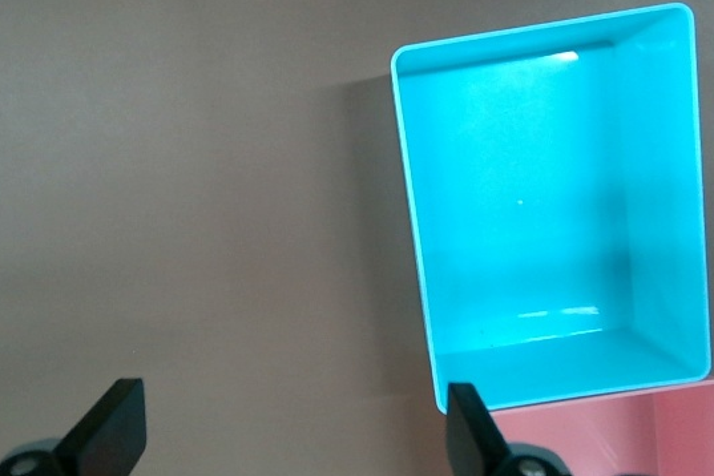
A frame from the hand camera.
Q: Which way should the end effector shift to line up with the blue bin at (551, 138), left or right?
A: right
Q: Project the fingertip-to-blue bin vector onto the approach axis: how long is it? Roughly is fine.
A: 37 centimeters
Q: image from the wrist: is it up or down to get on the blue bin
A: up
